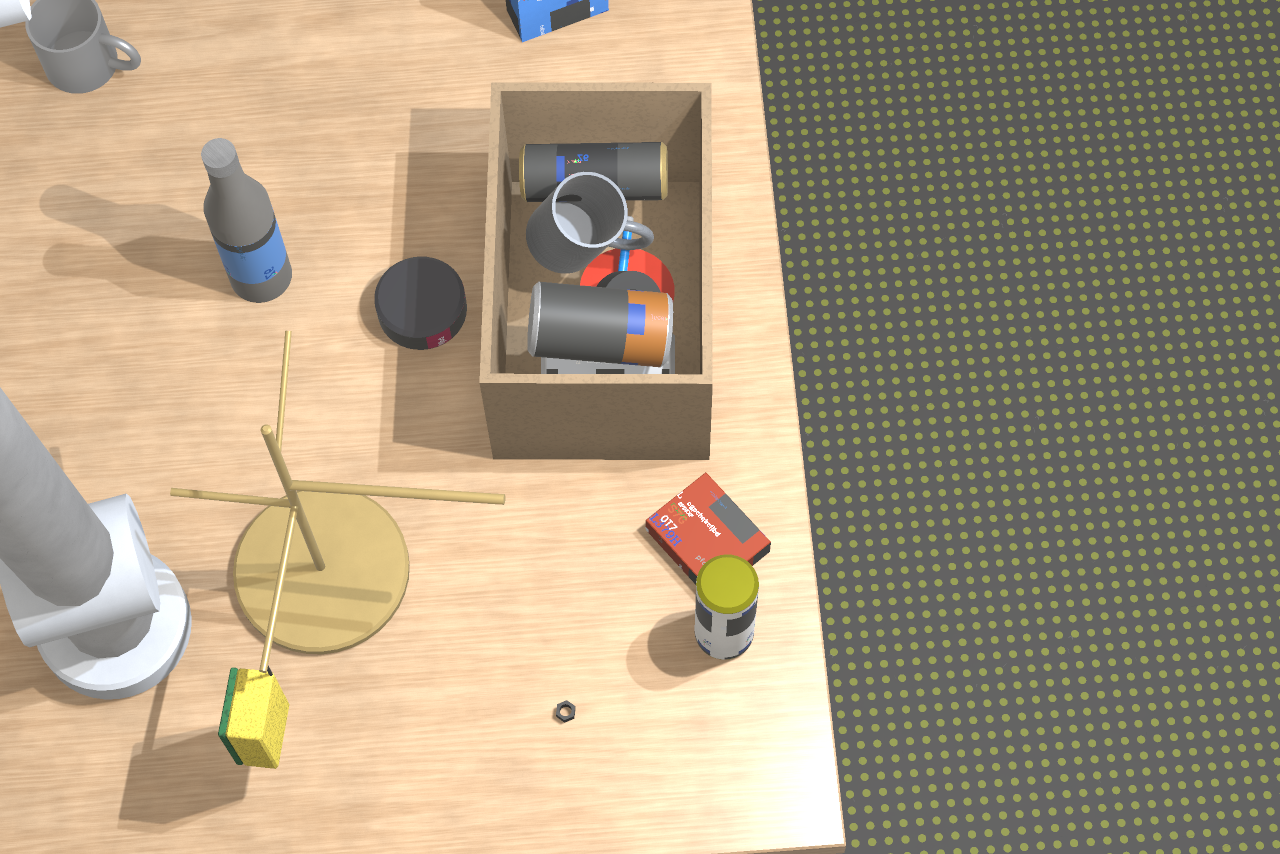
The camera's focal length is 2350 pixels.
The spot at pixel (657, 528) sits 2.11 meters from the camera.
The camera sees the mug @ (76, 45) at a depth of 2.35 meters.
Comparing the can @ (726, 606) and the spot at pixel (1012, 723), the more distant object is the spot at pixel (1012, 723).
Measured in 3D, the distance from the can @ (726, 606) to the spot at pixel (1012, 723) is 0.91 meters.
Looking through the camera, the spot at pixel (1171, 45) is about 3.14 meters away.
